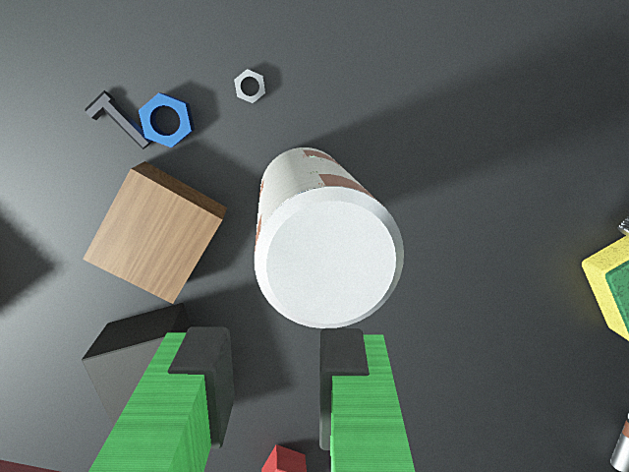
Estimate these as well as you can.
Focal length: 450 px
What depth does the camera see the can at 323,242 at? 6.0 inches.
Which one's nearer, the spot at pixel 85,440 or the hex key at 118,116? It's the hex key at 118,116.
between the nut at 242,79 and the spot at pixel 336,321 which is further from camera The farther one is the nut at 242,79.
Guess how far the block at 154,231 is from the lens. Maybe 9.9 inches.
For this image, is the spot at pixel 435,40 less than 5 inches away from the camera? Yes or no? No.
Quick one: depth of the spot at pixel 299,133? The depth is 10.7 inches.
